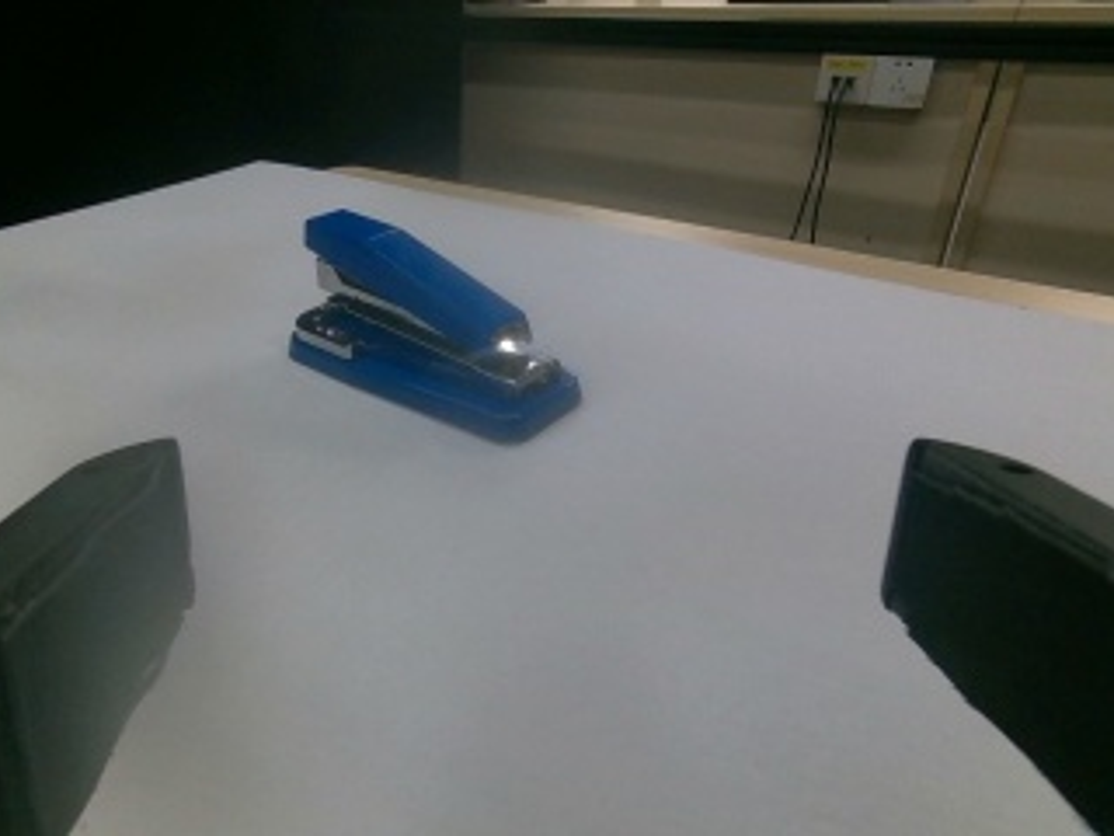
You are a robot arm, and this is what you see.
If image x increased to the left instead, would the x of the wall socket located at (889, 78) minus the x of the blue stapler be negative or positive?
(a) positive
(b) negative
b
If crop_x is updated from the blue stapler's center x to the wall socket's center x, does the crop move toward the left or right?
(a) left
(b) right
b
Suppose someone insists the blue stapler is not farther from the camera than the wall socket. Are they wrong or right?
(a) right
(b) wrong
a
